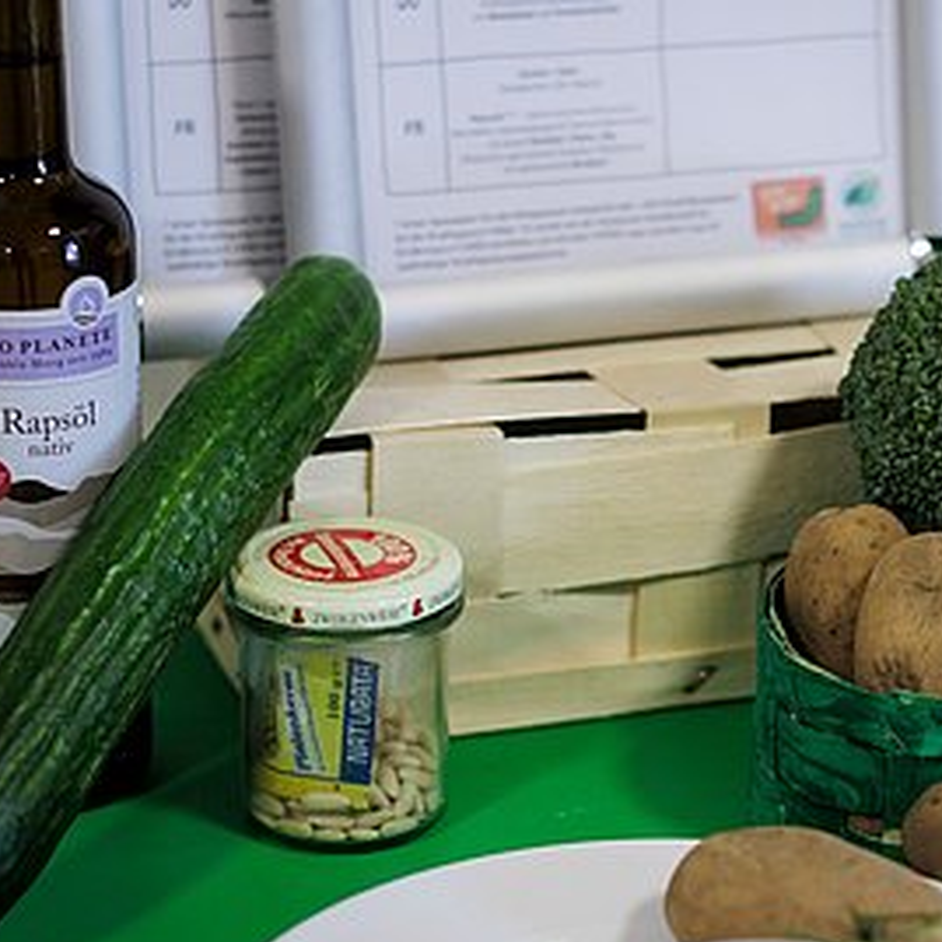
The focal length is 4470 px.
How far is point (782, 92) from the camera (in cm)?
161.6
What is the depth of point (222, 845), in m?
1.436
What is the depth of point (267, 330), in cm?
142.5
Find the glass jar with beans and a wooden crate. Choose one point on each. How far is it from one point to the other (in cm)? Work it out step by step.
Glass jar with beans: at (344, 677), depth ≈ 140.9 cm
Wooden crate: at (597, 509), depth ≈ 149.5 cm
Offset across the image ≈ 9.5 cm
Depth offset = 149.5 − 140.9 = 8.6 cm
Straight-line distance = √(offset across the image² + depth offset²) = √(9.5² + 8.6²) = 12.8 cm
